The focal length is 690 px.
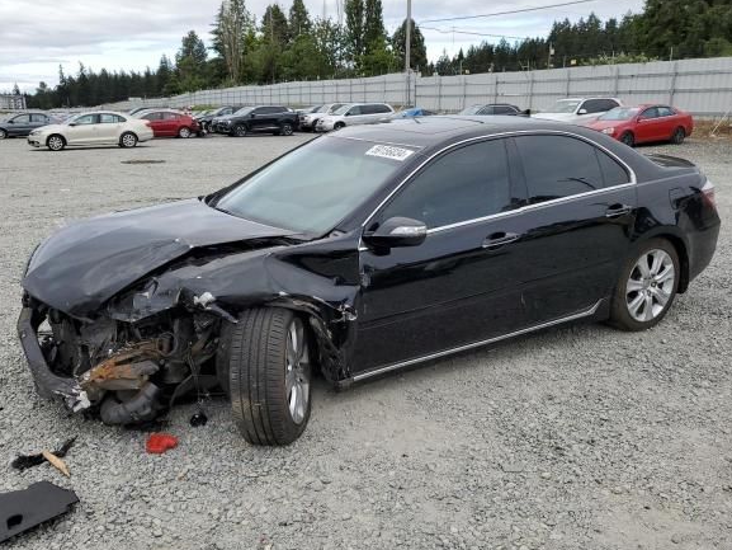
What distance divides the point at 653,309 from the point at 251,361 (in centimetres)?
328

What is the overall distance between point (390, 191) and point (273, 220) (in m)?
0.74

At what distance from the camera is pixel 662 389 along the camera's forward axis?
4.23 m

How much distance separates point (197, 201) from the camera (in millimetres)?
4920

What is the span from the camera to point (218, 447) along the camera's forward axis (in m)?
3.50

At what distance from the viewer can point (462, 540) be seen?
9.27 ft

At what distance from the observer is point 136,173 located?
54.2 ft

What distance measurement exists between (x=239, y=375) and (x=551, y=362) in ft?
7.51

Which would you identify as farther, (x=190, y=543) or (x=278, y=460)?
(x=278, y=460)

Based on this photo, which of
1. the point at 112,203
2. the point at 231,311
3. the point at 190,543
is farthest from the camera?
the point at 112,203

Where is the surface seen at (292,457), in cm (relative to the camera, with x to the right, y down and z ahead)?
(-36, 90, 342)

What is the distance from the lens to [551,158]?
4.65 m

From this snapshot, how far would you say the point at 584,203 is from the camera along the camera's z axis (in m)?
4.65

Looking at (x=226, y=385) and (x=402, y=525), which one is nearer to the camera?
(x=402, y=525)

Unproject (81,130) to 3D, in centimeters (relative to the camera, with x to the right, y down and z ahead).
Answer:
(-1069, -544, 2592)

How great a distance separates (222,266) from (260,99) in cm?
7023

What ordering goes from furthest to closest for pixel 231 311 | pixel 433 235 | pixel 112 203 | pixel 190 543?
pixel 112 203
pixel 433 235
pixel 231 311
pixel 190 543

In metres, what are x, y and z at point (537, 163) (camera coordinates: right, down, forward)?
(1.12, -0.73, 4.57)

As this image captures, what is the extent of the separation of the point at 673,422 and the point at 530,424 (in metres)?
0.78

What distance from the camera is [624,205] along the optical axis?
15.8ft

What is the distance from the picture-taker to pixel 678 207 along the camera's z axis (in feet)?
16.8

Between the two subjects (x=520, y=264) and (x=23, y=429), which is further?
(x=520, y=264)

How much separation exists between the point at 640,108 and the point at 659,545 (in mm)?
21544
